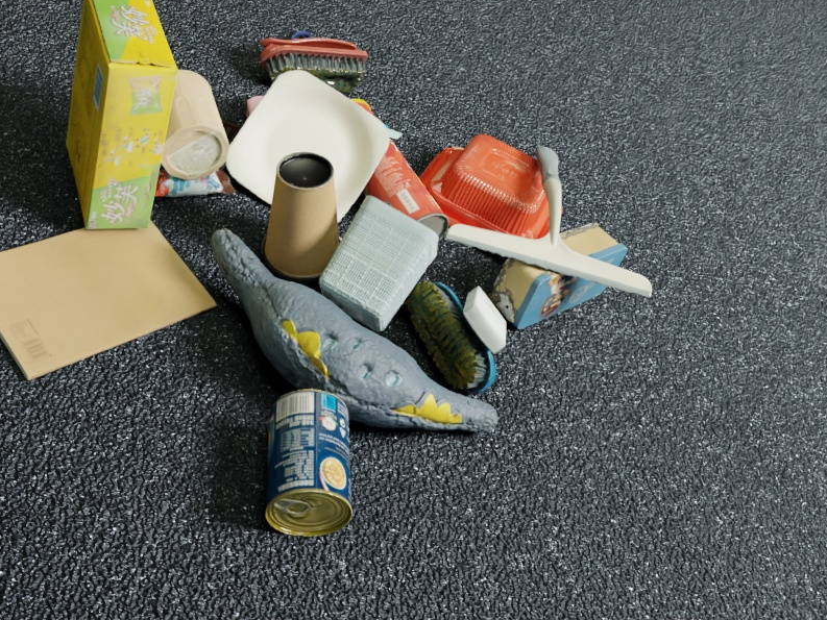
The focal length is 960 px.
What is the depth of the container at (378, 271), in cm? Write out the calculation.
Opposite edges: (408, 216), (349, 315)
Actual size across the view ≈ 12.4 cm
Size in pixels = √((408 - 349)² + (315 - 216)²) = 115 px
Distance from the camera = focal length · actual size / size in pixels = 960 · 12.4 / 115 = 103.5 cm
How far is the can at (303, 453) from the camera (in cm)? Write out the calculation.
Opposite edges: (309, 389), (308, 536)
Actual size across the view ≈ 13.3 cm
Size in pixels = √((309 - 308)² + (536 - 389)²) = 147 px
Distance from the camera = focal length · actual size / size in pixels = 960 · 13.3 / 147 = 86.9 cm
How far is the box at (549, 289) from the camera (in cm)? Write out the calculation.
Opposite edges: (498, 308), (625, 246)
Actual size across the view ≈ 17.1 cm
Size in pixels = √((625 - 498)² + (308 - 246)²) = 141 px
Distance from the camera = focal length · actual size / size in pixels = 960 · 17.1 / 141 = 116.4 cm
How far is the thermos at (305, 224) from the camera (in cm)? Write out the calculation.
Opposite edges: (315, 154), (294, 279)
Actual size across the view ≈ 14.0 cm
Size in pixels = √((315 - 294)² + (279 - 154)²) = 127 px
Distance from the camera = focal length · actual size / size in pixels = 960 · 14.0 / 127 = 105.8 cm
